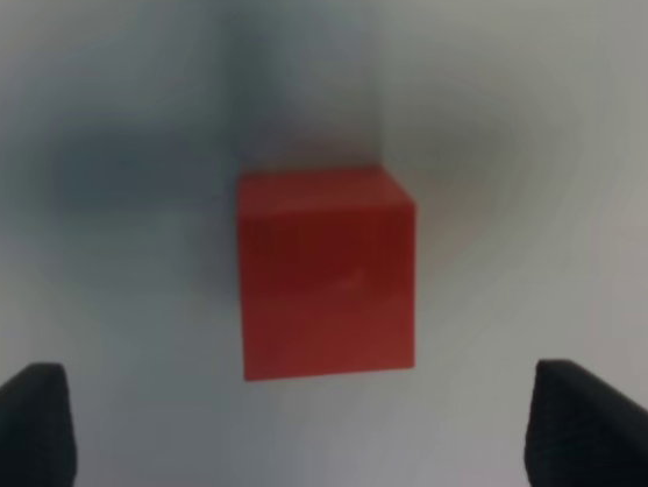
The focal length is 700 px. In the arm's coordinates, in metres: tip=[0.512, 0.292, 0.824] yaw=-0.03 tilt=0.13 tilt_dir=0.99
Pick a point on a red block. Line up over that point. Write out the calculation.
Red block: pixel (326, 235)
Where the gripper would land: (296, 304)
Error right in the picture: about 0.007 m
Error up in the picture: about 0.015 m
Picture right, in the arm's axes = (cos(yaw), sin(yaw)) = (cos(-0.03), sin(-0.03)) = (1.000, -0.030)
Picture up, in the arm's axes = (-sin(yaw), cos(yaw)) = (0.030, 1.000)
Move = error right * picture right + error up * picture up = 0.007 * (1.000, -0.030) + 0.015 * (0.030, 1.000) = (0.007, 0.015) m
Target = tip + move = (0.512, 0.292) + (0.007, 0.015) = (0.519, 0.307) m
Length of the move = sqrt(0.007^2 + 0.015^2) = 0.017 m
Already lined up (within 0.02 m)? 0.017 < 0.02, so yes
